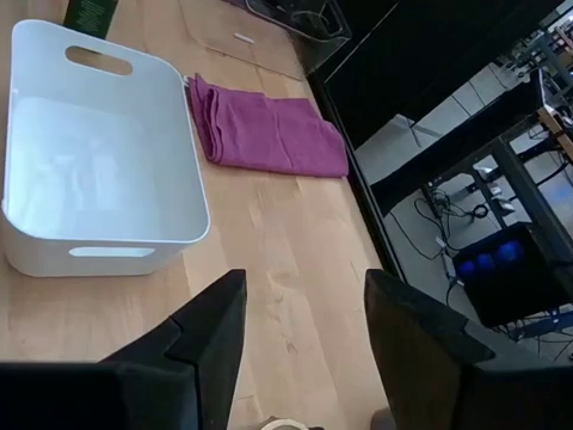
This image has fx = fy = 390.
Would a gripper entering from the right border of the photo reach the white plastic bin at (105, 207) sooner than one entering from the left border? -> No
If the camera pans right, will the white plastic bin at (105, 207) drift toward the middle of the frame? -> No
